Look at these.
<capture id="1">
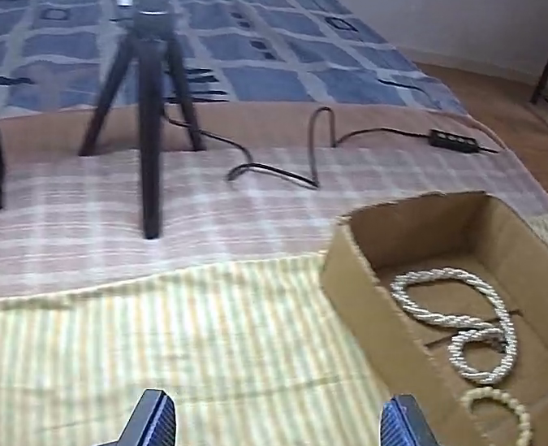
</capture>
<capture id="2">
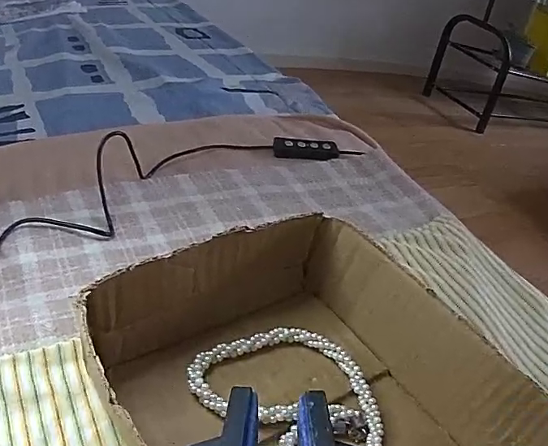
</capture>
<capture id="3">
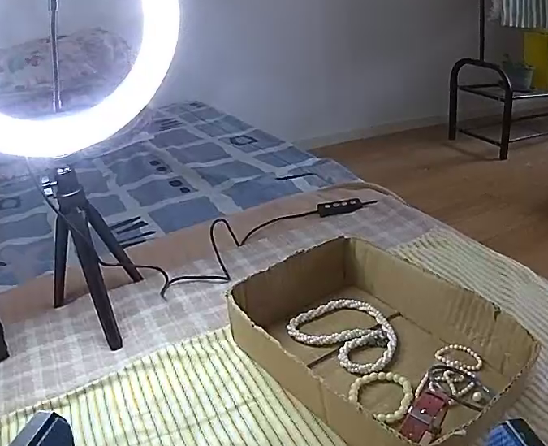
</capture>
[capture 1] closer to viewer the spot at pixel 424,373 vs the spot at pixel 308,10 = the spot at pixel 424,373
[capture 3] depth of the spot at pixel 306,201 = 815 mm
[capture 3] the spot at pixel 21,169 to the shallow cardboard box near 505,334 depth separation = 738 mm
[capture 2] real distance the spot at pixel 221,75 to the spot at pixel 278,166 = 315 mm
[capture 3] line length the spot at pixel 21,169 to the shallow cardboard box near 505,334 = 1153 mm
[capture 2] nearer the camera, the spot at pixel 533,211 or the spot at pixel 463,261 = the spot at pixel 463,261
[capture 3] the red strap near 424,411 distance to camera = 325 mm
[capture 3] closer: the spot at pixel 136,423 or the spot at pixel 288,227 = the spot at pixel 136,423
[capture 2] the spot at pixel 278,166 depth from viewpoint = 487 mm
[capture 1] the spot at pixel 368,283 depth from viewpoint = 301 mm
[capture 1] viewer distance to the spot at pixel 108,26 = 788 mm
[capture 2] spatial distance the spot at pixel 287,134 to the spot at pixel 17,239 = 323 mm
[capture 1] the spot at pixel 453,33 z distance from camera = 1849 mm
